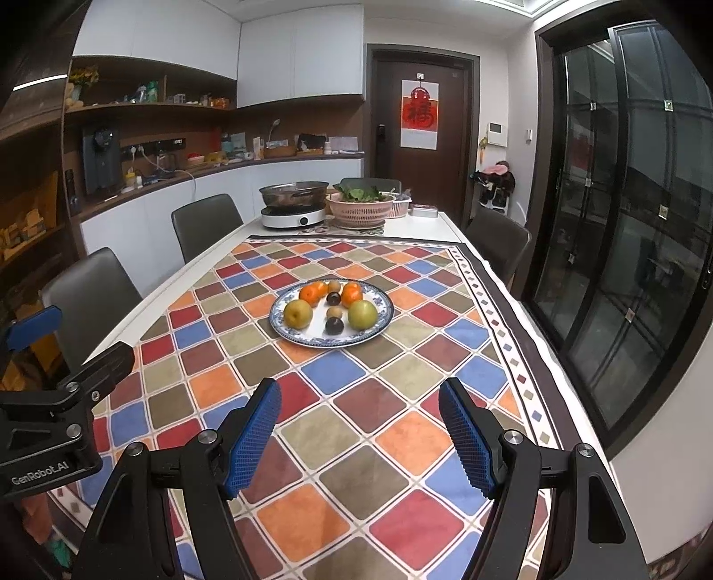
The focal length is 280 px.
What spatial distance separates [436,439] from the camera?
278 mm

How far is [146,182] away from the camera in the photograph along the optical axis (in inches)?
44.52

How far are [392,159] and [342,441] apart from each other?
2.426 meters

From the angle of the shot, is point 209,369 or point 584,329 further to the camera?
point 584,329

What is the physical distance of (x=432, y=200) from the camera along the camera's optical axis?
2359 millimetres

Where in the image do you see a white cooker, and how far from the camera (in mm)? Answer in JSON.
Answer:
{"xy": [293, 217], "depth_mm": 880}

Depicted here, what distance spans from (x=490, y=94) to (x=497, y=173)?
76.9 cm

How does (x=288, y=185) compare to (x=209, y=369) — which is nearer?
(x=209, y=369)

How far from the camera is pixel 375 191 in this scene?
973 mm

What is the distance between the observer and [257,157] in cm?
187.4

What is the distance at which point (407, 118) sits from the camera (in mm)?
1975

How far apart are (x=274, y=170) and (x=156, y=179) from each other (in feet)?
3.090

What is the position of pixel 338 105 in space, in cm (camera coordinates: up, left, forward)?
(164.9, 18.0, 180.0)

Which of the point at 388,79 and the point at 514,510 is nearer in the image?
the point at 514,510

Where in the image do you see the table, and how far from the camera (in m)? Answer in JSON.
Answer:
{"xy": [446, 225], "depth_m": 1.027}

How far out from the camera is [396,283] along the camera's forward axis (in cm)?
59.0

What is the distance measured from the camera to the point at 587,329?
3.784 feet

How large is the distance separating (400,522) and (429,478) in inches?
2.26

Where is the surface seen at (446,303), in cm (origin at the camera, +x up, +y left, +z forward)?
(0.8, -16.9, 52.5)
